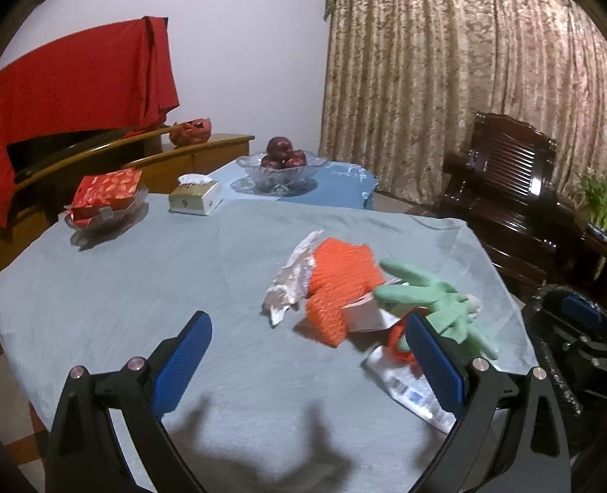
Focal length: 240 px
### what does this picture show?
a gripper's view of a cloth-covered table with a pile of odds and ends on it, in a room with a patterned curtain and a dark wooden chair.

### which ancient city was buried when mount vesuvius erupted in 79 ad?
pompeii was buried by that eruption, along with nearby towns like herculaneum.

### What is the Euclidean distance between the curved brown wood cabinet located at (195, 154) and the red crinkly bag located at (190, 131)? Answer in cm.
15.3

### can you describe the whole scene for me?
it's a room with a table covered in a pale blue-grey cloth, holding a pile with something orange and textured, a green glove and some white packaging. further back there's a tissue box, a glass bowl of dark red fruit and another glass dish with a red package in it. a patterned curtain, a dark wooden chair and a red cloth draped over something fill the background.

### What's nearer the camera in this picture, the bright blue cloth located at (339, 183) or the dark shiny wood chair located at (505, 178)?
bright blue cloth

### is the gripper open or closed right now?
it's open

